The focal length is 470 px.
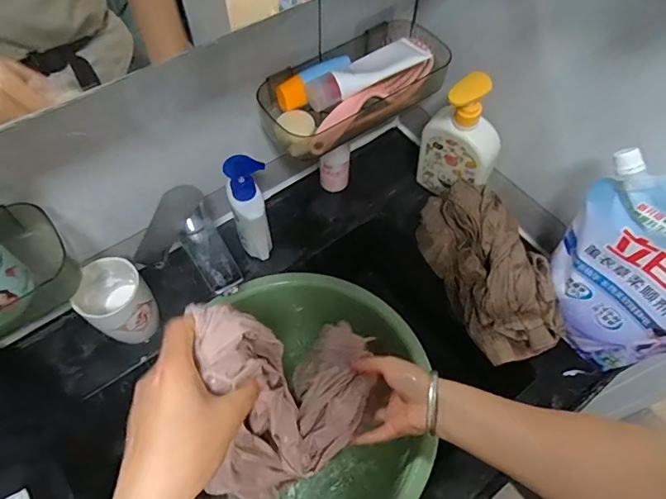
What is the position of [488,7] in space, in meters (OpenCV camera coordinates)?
(0.183, -0.284, 0.551)

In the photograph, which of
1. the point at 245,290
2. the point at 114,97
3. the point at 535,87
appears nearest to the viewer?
the point at 114,97

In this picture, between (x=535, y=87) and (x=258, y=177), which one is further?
(x=258, y=177)

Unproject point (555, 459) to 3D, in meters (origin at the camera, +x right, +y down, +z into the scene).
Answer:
(0.179, 0.169, 0.378)

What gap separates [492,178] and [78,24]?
645 mm

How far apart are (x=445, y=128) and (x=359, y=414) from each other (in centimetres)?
36.9

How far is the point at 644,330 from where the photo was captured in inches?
20.34

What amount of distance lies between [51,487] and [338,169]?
0.531 m

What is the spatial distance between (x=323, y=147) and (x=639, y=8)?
1.108 feet

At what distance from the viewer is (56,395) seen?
1.842 feet

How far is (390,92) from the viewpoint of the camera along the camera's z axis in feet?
1.965

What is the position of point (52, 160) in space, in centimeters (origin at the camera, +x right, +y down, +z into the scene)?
(-28.5, -9.0, 47.8)

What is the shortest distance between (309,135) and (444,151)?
0.195 metres

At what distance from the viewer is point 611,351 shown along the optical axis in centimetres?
57.0

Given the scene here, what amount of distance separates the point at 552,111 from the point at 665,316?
0.262m

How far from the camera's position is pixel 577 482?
365 mm

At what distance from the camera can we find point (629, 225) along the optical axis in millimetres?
481

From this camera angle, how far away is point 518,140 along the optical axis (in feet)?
2.033

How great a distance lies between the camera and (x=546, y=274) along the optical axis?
60.0 cm

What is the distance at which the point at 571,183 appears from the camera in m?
0.605

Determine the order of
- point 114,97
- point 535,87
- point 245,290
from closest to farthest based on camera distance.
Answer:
point 114,97
point 535,87
point 245,290

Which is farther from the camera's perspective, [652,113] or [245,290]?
[245,290]
